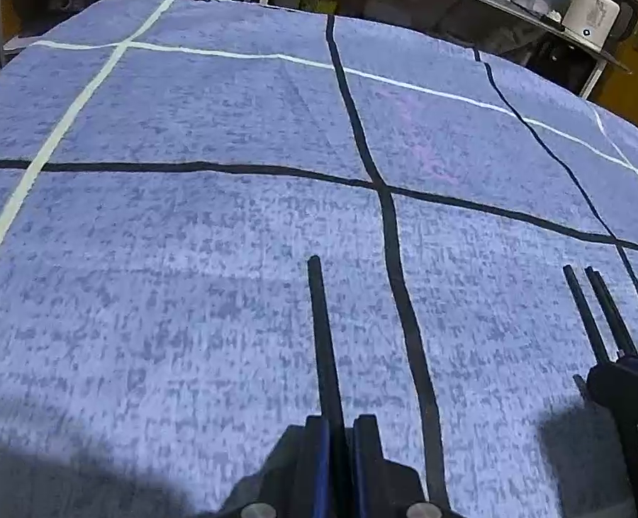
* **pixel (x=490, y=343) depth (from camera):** 15.8 cm
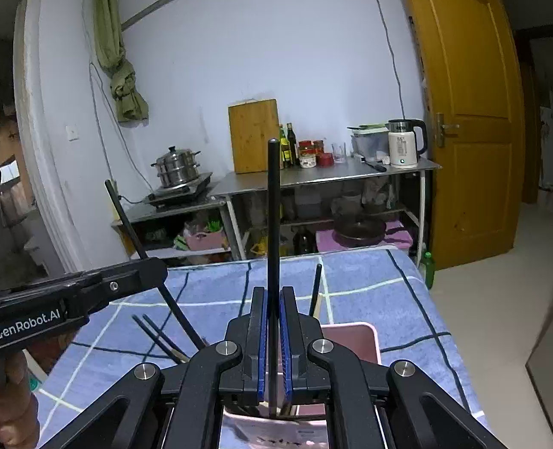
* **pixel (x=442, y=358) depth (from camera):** 28.7 cm
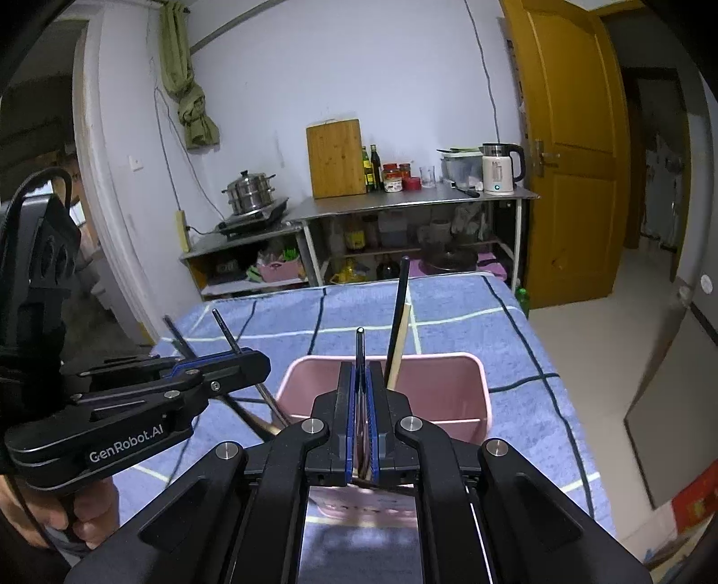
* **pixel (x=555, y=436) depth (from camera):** 21.9 cm
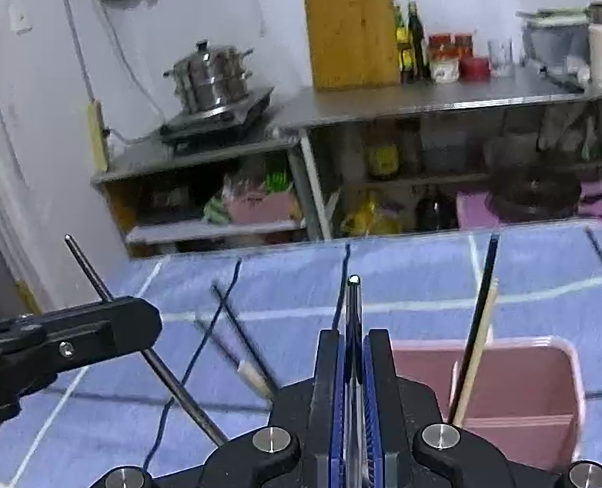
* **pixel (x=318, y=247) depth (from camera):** 68.0 cm
